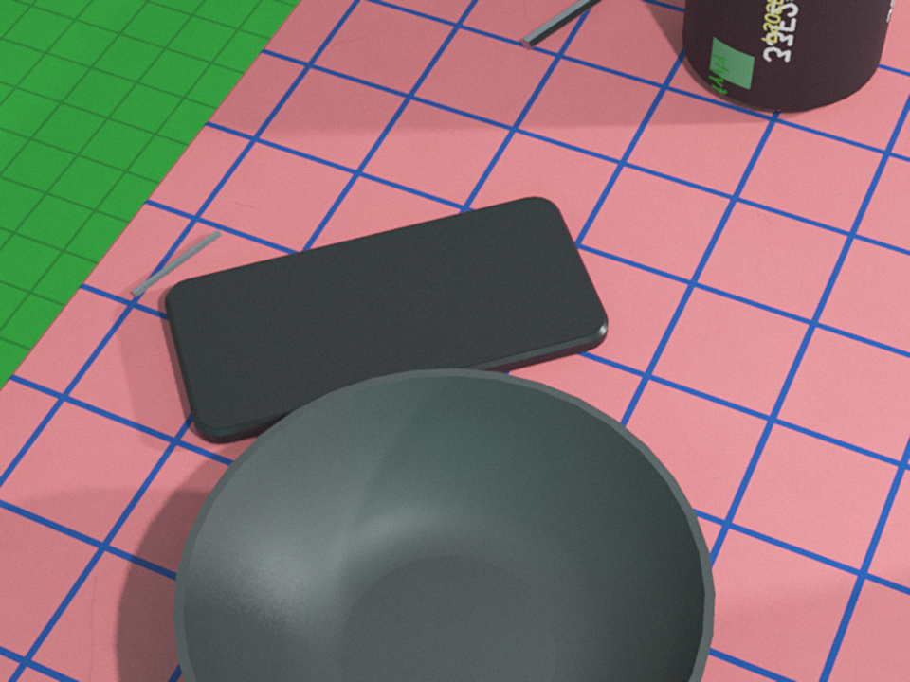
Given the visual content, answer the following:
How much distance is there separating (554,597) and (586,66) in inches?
9.69

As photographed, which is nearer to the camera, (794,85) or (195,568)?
(195,568)

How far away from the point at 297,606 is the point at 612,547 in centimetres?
10.0

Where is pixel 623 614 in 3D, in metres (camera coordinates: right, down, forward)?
(0.051, 0.084, 0.521)

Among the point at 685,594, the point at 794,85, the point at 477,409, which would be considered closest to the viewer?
the point at 685,594

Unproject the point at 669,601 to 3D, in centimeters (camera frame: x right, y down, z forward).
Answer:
(6.4, 7.8, 50.6)

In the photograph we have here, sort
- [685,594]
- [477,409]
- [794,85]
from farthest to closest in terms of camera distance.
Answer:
[794,85] > [477,409] > [685,594]

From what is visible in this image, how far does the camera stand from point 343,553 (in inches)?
21.40

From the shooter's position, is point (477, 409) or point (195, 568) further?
point (477, 409)

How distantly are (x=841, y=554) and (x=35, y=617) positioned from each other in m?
0.26

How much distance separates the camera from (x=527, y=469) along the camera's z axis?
0.55 metres

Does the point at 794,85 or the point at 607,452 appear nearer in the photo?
the point at 607,452

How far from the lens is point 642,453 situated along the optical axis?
1.707ft

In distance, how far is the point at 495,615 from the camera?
1.749ft

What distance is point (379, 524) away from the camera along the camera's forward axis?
54.9 cm

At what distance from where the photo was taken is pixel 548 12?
0.71 m

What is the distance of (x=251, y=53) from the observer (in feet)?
6.22

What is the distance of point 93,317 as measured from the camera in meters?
0.62

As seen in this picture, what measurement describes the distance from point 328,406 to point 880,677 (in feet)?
0.62

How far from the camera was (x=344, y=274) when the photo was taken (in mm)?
614

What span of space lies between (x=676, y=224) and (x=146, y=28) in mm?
1396

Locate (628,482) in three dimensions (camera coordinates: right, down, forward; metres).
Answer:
(0.054, 0.044, 0.526)

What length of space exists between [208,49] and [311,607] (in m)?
1.45
